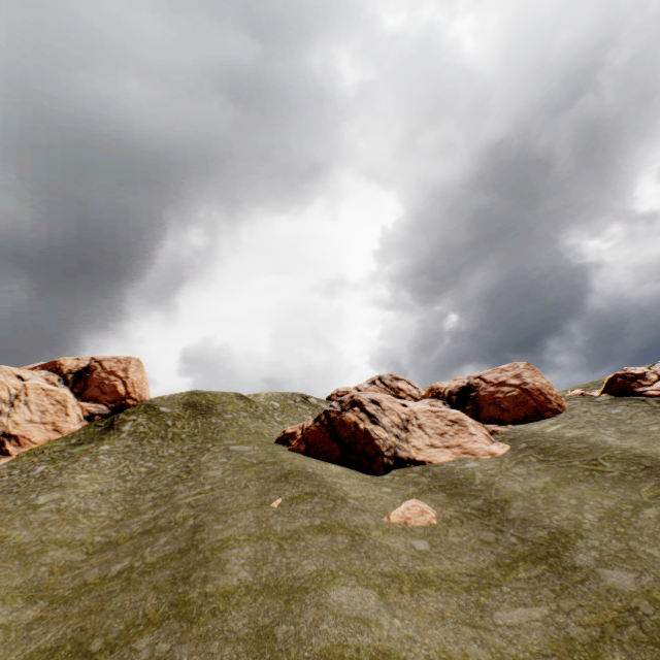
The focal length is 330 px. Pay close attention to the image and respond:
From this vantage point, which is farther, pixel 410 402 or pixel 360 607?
pixel 410 402

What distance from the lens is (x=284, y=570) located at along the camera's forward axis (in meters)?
12.3

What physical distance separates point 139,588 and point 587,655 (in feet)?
48.3

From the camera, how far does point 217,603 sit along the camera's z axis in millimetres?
11039

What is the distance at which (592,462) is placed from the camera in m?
17.5

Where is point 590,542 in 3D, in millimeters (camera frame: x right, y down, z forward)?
(9666, 7905, 12250)

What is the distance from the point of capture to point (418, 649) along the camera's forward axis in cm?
904

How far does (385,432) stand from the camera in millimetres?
26016

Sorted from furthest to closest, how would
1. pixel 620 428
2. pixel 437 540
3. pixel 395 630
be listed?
pixel 620 428 → pixel 437 540 → pixel 395 630

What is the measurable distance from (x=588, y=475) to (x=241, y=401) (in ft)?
120

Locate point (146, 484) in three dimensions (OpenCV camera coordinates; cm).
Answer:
(-1356, 1142, 2444)

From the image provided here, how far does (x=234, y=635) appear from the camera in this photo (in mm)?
9805

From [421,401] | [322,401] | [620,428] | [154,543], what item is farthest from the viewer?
[322,401]

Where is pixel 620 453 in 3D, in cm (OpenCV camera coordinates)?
(1548, 657, 1759)

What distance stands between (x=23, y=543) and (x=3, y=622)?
560 centimetres

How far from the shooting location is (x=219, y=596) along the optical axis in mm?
11328

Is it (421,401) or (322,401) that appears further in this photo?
(322,401)

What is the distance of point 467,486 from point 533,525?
470 centimetres

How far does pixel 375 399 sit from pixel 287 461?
10040mm

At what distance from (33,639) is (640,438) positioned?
29.1 metres

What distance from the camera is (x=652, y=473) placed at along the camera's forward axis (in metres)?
15.2

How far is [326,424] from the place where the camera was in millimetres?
28266

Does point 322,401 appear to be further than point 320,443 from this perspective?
Yes
